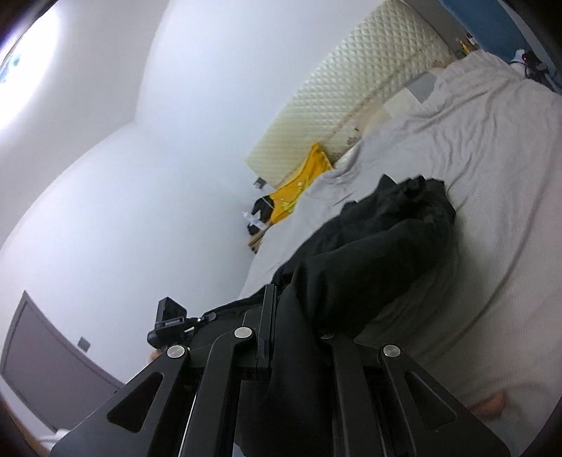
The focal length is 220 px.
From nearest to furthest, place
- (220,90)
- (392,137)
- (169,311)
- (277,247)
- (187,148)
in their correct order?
(169,311) < (392,137) < (277,247) < (220,90) < (187,148)

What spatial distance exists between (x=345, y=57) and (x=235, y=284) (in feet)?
5.861

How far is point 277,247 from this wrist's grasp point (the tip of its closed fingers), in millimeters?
1025

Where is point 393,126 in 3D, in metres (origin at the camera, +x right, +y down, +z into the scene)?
(0.452, -0.429, 0.697)

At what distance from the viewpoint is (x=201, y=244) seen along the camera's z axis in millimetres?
1686

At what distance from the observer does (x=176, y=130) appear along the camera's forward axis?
5.615 feet

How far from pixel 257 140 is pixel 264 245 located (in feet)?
2.700

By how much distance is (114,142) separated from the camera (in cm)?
149.1

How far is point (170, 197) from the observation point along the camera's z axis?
167.6 centimetres

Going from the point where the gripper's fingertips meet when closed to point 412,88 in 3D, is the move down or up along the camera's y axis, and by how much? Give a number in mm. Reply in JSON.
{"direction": "up", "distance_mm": 700}

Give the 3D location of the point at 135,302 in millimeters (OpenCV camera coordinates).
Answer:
(-988, 468, 1192)

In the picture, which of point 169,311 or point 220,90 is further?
point 220,90

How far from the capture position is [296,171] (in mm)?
1518

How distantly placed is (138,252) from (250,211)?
112.4cm

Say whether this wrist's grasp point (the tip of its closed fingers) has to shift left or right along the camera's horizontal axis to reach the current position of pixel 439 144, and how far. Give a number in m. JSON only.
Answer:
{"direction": "right", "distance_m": 0.472}

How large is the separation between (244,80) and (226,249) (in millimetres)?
1345

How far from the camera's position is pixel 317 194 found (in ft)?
3.296

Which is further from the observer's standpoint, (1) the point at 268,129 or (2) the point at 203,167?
(2) the point at 203,167

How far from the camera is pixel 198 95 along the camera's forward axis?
1398 millimetres

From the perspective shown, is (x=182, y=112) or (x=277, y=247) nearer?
(x=277, y=247)

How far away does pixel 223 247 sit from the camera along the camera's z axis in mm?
1791

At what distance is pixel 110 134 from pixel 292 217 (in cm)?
197.8

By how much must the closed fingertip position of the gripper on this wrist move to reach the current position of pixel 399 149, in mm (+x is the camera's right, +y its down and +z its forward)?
(430, -341, 523)

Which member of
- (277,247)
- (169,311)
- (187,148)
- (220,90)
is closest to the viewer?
(169,311)

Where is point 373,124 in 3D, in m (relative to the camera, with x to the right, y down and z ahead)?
(0.452, -0.531, 0.879)

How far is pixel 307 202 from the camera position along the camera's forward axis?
1035mm

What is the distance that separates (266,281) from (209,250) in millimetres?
865
